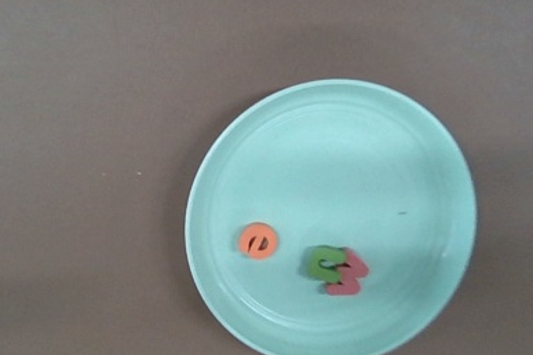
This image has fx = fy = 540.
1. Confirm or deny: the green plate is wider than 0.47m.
no
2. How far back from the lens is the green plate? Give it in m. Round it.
0.37m
